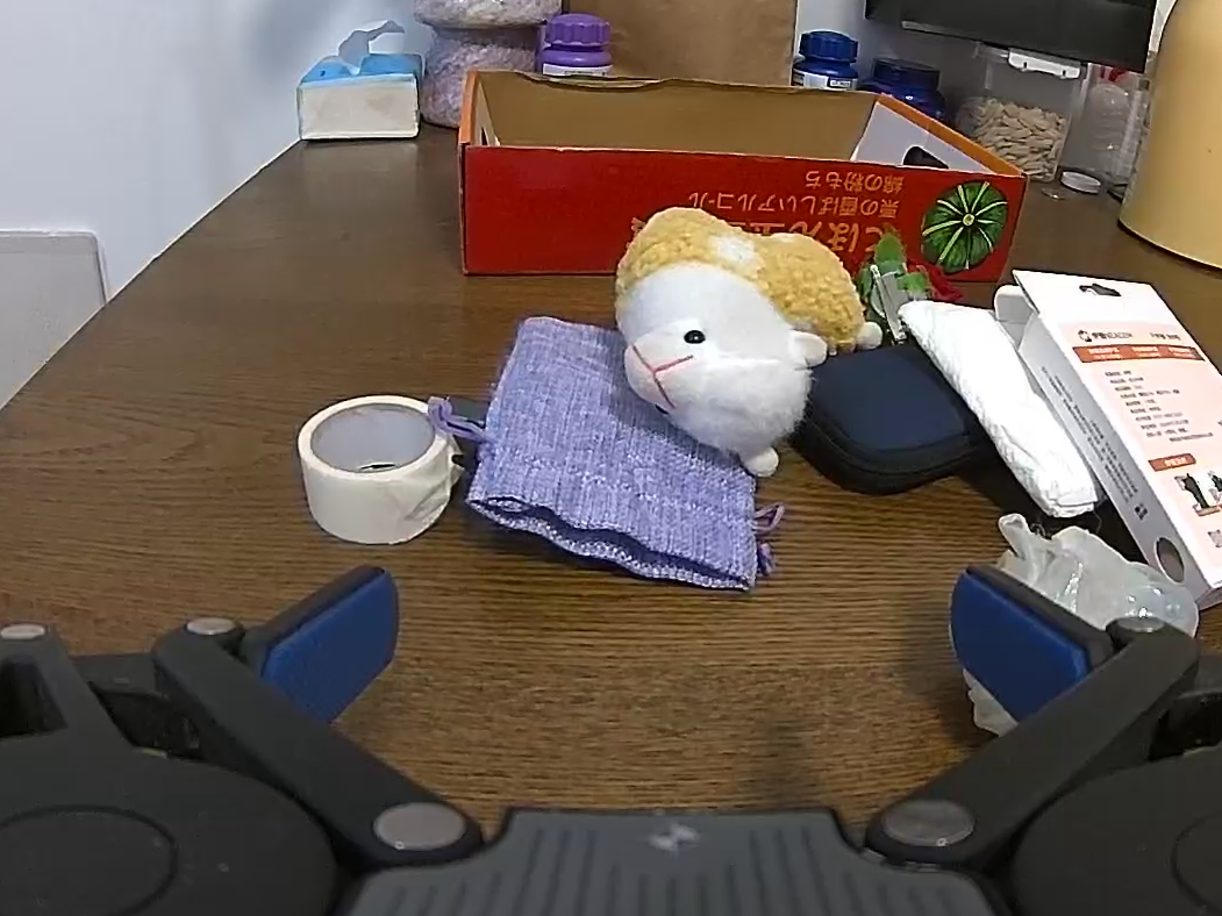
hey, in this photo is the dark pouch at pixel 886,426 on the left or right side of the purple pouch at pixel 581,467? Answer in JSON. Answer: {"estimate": "right"}
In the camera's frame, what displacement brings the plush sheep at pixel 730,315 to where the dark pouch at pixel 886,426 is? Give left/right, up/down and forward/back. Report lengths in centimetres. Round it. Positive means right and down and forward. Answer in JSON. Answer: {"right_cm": 6, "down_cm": 4, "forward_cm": 2}
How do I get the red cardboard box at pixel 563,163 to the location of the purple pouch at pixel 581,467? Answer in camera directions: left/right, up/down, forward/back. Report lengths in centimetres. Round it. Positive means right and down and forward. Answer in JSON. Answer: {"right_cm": 3, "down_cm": 13, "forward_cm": -16}
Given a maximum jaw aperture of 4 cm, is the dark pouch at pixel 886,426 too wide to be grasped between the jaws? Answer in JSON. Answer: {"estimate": true}
